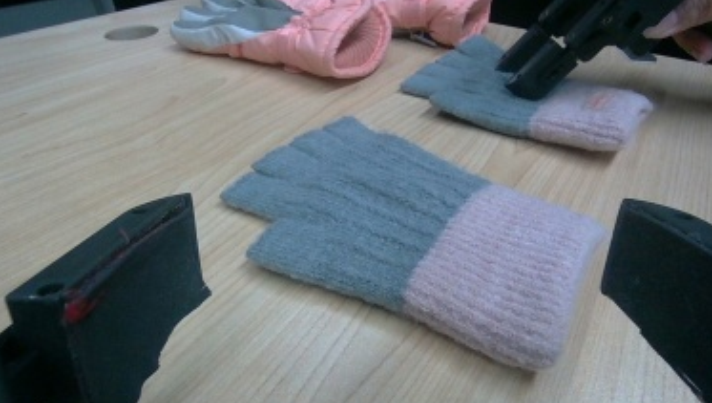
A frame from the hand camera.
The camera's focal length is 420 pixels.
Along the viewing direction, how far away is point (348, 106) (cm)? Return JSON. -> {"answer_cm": 28.6}
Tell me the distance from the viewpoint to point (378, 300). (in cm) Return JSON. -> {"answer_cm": 15.1}
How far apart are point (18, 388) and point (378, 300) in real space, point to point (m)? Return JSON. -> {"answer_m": 0.110}
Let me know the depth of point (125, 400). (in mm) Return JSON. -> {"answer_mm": 67}
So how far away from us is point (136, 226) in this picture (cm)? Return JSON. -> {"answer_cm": 7.4}
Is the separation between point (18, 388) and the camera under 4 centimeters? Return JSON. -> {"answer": false}
